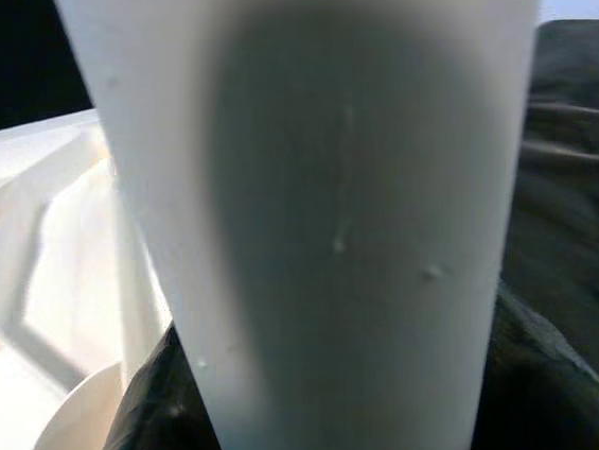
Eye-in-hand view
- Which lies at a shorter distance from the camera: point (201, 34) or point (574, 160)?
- For point (201, 34) versus point (574, 160), closer to the camera is point (201, 34).
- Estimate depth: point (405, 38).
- The distance between the lens and point (405, 38) is 1.8 inches.
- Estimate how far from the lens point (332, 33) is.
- By my estimate, point (332, 33) is 1.7 inches from the camera.
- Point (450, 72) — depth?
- The picture puts point (450, 72) at a depth of 1.9 inches.
